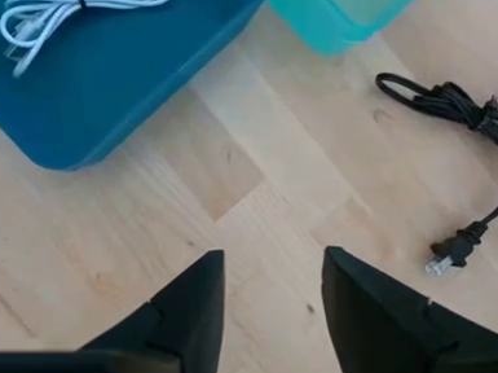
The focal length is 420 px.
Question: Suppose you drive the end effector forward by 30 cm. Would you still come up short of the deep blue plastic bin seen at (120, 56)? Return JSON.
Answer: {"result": false}

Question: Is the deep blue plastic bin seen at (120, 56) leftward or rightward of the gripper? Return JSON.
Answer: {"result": "left"}

